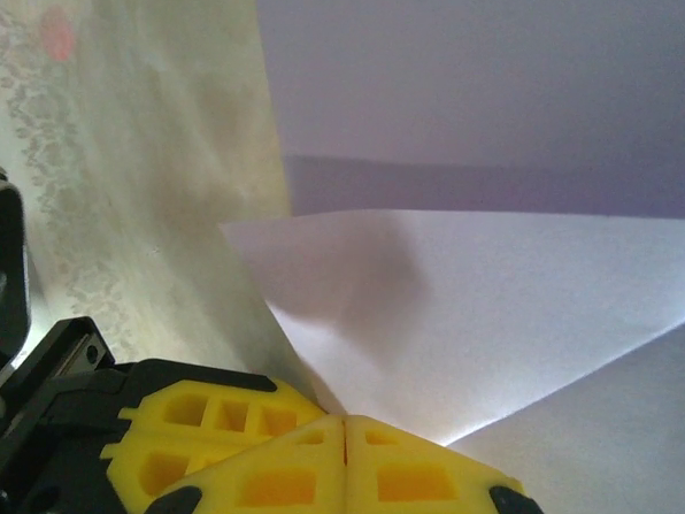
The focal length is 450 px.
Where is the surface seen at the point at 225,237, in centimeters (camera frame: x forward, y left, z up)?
(14.3, 3.7, 0.6)

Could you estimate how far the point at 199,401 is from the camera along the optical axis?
0.118 metres

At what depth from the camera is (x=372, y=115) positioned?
8.8 centimetres

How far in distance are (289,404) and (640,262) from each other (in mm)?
91

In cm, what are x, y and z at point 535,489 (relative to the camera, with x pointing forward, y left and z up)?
(8.3, -3.6, -4.3)

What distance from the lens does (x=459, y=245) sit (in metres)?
0.079

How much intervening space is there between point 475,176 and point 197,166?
0.102 meters

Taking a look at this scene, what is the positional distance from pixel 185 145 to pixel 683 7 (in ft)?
0.443

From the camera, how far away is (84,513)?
8.9cm

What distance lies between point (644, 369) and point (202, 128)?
0.414 ft

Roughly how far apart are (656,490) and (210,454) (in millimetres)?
86

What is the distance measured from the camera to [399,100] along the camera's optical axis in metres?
0.082

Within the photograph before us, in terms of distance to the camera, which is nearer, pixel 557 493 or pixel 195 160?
pixel 557 493

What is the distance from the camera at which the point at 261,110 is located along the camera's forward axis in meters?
0.114

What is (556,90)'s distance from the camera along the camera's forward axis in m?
0.062

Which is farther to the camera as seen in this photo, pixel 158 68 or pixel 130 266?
pixel 130 266

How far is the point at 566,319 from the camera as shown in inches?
2.75

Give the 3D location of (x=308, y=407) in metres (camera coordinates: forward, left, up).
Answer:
(0.121, 0.009, -0.041)

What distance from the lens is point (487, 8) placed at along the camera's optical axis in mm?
66

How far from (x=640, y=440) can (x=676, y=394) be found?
10mm

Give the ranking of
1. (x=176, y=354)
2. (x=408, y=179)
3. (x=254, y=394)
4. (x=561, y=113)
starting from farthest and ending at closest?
(x=176, y=354) > (x=254, y=394) > (x=408, y=179) > (x=561, y=113)

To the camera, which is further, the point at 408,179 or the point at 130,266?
the point at 130,266

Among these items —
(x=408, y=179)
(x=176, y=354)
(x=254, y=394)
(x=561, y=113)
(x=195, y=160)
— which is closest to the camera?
(x=561, y=113)
